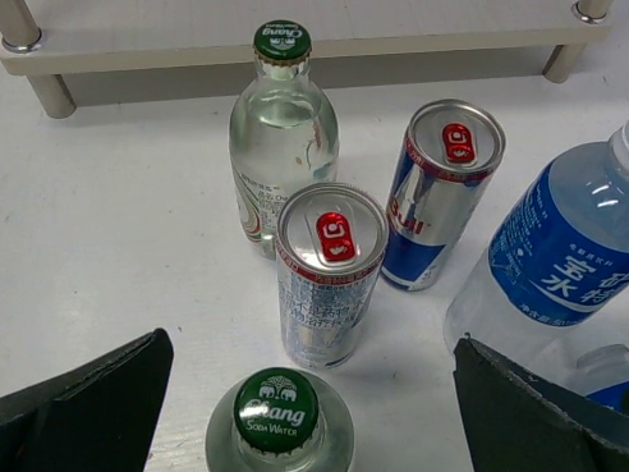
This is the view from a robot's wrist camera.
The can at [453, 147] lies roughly 15.6 cm from the fingertips.
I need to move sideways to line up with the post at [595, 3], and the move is 22.0 cm right.
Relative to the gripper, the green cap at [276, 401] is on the left.
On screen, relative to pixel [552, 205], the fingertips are lower.
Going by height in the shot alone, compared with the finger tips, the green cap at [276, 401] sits lower.
